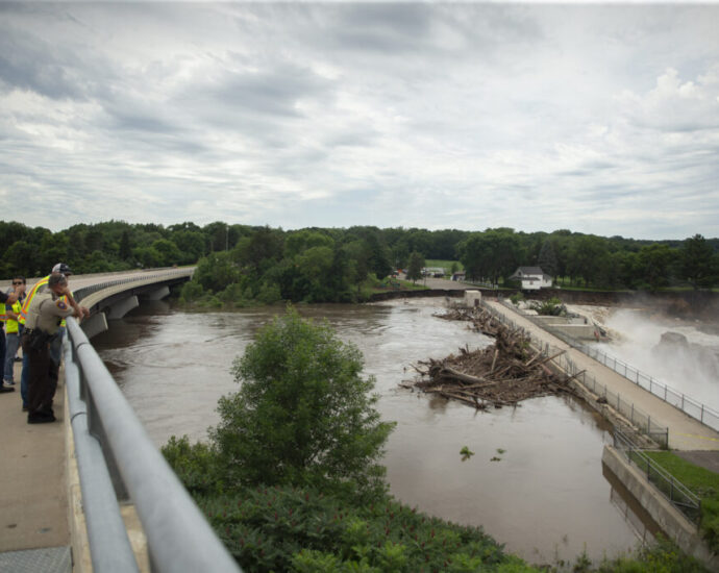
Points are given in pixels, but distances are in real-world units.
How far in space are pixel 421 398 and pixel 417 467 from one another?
1123 centimetres

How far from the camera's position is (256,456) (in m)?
17.4

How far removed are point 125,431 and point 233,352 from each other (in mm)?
43359

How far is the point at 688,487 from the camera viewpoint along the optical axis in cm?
1781

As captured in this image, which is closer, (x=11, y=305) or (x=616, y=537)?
(x=11, y=305)

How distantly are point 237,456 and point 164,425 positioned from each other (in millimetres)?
9865

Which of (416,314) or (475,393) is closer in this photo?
(475,393)

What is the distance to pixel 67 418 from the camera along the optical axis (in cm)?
689

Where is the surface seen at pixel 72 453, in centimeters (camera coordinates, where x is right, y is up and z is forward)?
(-266, -155, 524)

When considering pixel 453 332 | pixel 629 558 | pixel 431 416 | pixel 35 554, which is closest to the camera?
pixel 35 554

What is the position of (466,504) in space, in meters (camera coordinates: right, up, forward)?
(3.75, -7.66, 19.84)

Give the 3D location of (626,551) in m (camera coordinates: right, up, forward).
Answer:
(7.98, -7.92, 16.91)

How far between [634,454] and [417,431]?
32.5ft

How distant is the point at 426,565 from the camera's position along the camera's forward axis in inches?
390

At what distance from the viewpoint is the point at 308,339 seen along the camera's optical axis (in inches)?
797

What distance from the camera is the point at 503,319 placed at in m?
64.4

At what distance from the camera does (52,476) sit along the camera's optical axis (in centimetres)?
536

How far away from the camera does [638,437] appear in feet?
81.1

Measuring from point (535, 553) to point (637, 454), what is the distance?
6846 millimetres

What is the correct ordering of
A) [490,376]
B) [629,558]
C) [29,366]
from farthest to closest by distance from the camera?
[490,376]
[629,558]
[29,366]

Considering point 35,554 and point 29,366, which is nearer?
point 35,554

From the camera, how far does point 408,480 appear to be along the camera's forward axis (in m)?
21.5

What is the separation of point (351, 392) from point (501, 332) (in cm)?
2779
